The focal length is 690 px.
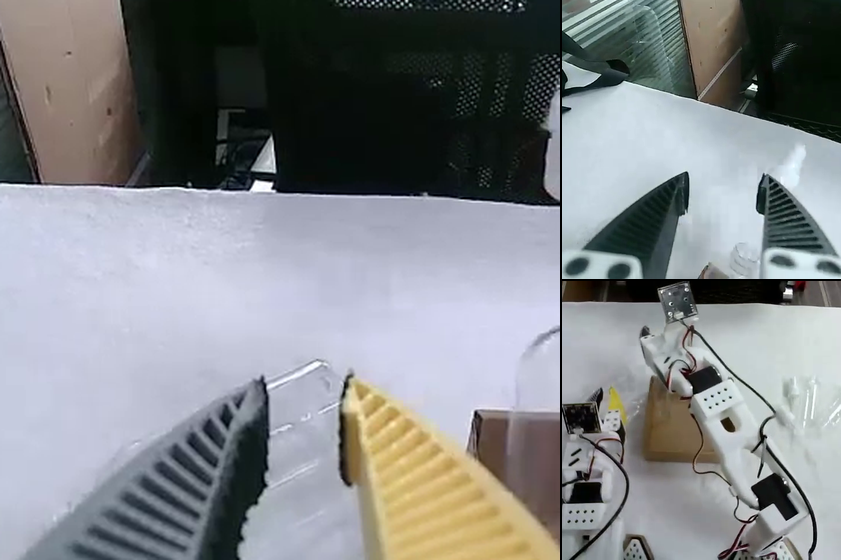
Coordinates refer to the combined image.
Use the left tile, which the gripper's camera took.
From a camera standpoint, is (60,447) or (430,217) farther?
(430,217)

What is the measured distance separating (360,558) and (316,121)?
1.303ft

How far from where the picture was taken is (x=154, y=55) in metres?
1.387

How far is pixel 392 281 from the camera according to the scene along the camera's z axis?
0.383 m

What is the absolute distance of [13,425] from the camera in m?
0.304

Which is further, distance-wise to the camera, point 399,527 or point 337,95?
point 337,95

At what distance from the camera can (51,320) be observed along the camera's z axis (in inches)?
14.16

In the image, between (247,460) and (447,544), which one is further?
(247,460)

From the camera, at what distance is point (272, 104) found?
0.566 meters

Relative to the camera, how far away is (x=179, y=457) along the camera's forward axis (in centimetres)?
10.4

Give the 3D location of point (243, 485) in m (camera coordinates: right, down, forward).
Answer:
(-0.006, 0.031, 0.107)

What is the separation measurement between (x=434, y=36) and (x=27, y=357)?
359mm

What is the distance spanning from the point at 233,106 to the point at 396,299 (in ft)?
4.570

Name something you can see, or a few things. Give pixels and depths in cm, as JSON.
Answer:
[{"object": "table", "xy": [58, 305], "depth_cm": 37.0}]

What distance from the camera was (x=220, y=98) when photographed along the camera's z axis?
167.2 cm

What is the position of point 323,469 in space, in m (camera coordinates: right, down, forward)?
(0.018, 0.077, 0.280)

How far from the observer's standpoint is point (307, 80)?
541 millimetres

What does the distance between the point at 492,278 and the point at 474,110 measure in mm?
213
